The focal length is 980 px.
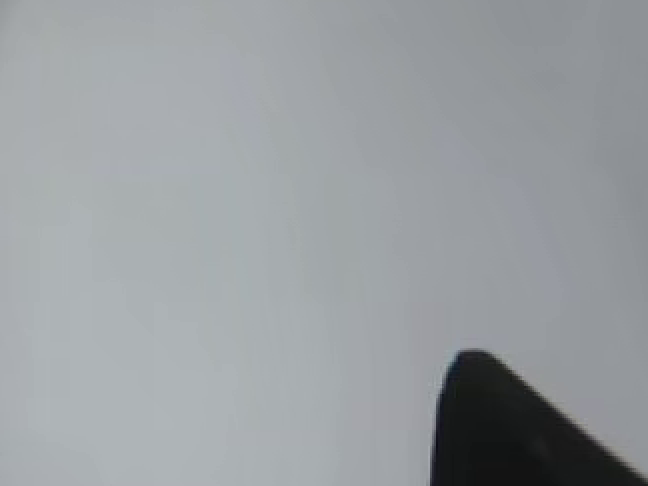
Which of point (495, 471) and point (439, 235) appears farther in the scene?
point (439, 235)

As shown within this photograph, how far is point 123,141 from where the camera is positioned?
428mm

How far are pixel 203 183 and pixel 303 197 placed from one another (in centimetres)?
4.4

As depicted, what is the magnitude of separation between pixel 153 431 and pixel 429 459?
0.100m

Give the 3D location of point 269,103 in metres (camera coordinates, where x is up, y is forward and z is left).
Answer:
(0.064, 0.449, 0.025)

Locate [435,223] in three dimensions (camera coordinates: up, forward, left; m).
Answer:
(0.008, 0.419, -0.046)

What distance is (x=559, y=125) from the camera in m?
0.456

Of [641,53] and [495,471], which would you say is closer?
[495,471]

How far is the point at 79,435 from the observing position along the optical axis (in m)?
0.351

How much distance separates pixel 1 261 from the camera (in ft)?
1.274

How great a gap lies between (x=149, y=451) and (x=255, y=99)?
0.576ft

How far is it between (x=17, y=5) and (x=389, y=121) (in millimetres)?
192

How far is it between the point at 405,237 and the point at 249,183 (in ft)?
0.231

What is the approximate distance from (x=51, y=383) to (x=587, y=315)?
0.689 ft

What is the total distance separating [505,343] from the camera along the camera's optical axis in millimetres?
390

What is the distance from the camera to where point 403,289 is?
39.9cm

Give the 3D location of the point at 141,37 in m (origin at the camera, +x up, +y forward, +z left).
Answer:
(0.099, 0.465, 0.088)

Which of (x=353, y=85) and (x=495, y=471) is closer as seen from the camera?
(x=495, y=471)

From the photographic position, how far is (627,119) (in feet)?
1.515

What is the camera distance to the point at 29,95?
0.438 metres

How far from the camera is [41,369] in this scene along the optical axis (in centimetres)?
36.4
